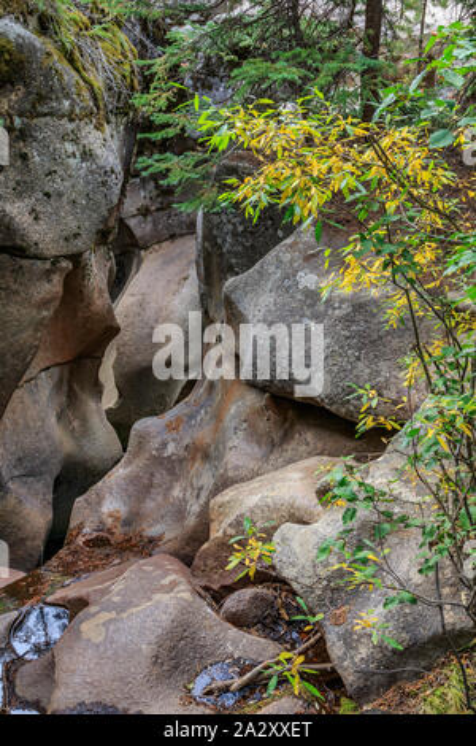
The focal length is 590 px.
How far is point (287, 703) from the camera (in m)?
3.366
